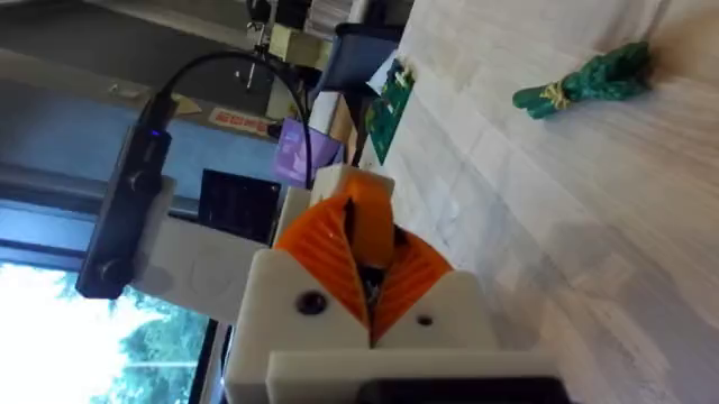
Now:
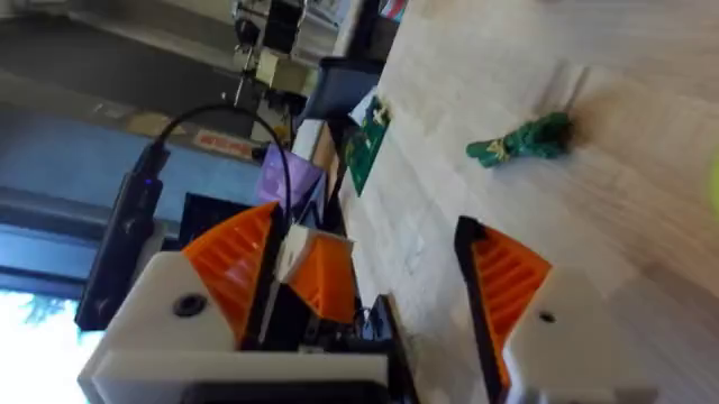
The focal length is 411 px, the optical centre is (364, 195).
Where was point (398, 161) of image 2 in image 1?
[425, 123]
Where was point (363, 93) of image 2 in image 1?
[382, 59]
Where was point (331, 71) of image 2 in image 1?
[347, 38]
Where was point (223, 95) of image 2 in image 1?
[236, 74]
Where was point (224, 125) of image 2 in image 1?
[238, 103]
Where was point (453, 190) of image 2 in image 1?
[494, 148]
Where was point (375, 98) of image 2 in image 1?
[397, 60]
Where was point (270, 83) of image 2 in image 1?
[283, 57]
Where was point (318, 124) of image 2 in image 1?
[334, 97]
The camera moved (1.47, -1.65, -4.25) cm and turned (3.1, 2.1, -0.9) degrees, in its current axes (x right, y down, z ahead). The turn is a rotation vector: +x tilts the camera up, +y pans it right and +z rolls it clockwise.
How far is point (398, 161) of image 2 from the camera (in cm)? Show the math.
In image 1: (425, 123)
Lens distortion: small
Corrected for the turn = (425, 123) rotated by (-3.1, -2.1, 0.9) degrees = (410, 147)
Shift in y = 147 - 161 = -14 px
Pixels from centre = 147 - 195 = -48 px
Depth = (focal length * move down - pixels from centre * move ahead) / shift = (411 * (-1.65) - (-48) * (-4.25)) / (-14) = (-678.15 - 204) / (-14) = -882.15 / (-14) = 63.0 cm
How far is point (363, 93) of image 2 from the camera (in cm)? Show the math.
In image 1: (382, 59)
Lens distortion: small
Corrected for the turn = (382, 59) rotated by (-3.1, -2.1, 0.9) degrees = (369, 84)
Shift in y = 84 - 93 = -9 px, too small to triangulate
Depth by eye ~ 147.8 cm
